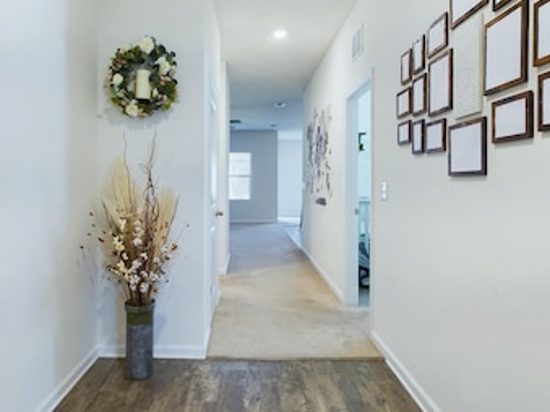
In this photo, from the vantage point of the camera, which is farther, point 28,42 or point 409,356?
point 409,356

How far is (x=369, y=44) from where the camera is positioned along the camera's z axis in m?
3.57

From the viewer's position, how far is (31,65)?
2092mm

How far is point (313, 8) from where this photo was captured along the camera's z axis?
412 cm

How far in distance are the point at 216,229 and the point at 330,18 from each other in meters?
2.32

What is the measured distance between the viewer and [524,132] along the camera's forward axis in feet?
5.24

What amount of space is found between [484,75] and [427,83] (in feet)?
1.88

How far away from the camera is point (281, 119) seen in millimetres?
10614

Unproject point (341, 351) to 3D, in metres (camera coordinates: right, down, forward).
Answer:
(0.44, 1.00, 3.24)

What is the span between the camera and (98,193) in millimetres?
2969

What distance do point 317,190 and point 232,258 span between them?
1.83 metres

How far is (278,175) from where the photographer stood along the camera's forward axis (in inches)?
543

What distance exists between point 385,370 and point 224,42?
373 cm

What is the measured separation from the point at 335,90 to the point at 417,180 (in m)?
2.59

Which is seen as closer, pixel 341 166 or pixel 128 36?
pixel 128 36

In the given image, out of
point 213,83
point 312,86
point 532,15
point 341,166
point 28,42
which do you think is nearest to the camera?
point 532,15

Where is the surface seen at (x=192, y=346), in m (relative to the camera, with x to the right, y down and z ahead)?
(-0.57, 0.94, 3.09)

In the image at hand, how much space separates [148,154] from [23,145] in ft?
3.37

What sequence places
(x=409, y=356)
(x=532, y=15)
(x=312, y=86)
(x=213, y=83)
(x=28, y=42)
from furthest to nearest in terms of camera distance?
1. (x=312, y=86)
2. (x=213, y=83)
3. (x=409, y=356)
4. (x=28, y=42)
5. (x=532, y=15)

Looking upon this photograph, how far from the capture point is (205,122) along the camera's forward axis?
305cm

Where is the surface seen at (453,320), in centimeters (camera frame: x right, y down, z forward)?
(79, 51, 215)

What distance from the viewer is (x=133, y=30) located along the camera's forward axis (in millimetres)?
2987

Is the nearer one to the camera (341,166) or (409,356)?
(409,356)
